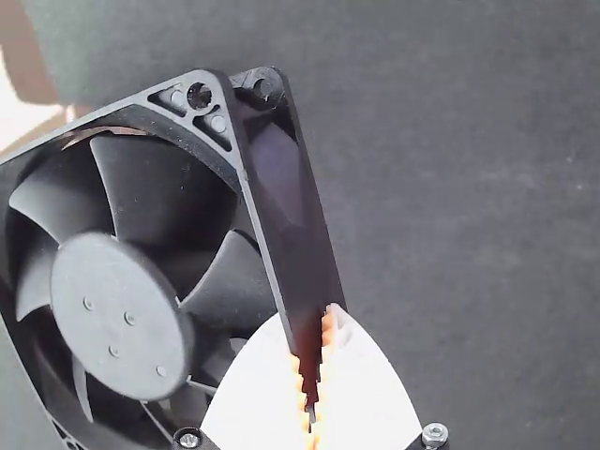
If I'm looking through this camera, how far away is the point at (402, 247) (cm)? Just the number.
32.7
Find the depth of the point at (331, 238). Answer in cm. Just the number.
34.0
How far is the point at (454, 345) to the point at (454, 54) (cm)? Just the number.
19.2
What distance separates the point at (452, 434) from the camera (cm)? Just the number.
31.9
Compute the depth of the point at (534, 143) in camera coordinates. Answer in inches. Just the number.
11.8
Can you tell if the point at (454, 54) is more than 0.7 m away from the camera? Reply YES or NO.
NO
